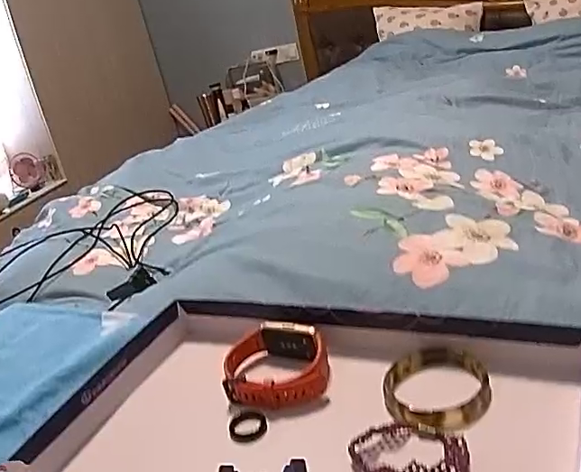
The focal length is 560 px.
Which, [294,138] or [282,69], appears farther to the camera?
[282,69]

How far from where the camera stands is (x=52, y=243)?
1.010 m

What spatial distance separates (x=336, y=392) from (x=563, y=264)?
0.337 metres

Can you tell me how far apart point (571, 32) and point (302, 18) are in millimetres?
1193

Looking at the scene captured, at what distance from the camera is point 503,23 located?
6.180 feet

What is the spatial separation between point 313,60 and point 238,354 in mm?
2262

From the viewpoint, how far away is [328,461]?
0.895 ft

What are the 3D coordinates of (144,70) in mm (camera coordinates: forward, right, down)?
(2908, -779, -936)

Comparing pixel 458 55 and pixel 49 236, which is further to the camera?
pixel 458 55

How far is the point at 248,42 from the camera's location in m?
2.669

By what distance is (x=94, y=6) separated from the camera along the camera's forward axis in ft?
8.504

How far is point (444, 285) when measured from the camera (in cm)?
52.6

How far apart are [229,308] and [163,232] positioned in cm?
61.8

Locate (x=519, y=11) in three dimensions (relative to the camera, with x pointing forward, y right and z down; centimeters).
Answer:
(185.1, 85.2, -87.9)

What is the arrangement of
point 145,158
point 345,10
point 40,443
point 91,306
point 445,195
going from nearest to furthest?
1. point 40,443
2. point 445,195
3. point 91,306
4. point 145,158
5. point 345,10

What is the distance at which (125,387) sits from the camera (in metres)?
0.365

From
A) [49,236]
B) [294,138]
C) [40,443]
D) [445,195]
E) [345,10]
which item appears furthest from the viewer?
[345,10]

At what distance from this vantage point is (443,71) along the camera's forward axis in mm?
1684

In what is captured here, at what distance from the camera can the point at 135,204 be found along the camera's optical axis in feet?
3.792

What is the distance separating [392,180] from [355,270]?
219 mm

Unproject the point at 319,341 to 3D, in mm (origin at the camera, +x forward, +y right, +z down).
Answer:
(342, 18, 66)

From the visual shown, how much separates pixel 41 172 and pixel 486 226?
7.845ft

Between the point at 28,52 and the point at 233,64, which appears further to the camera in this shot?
the point at 233,64
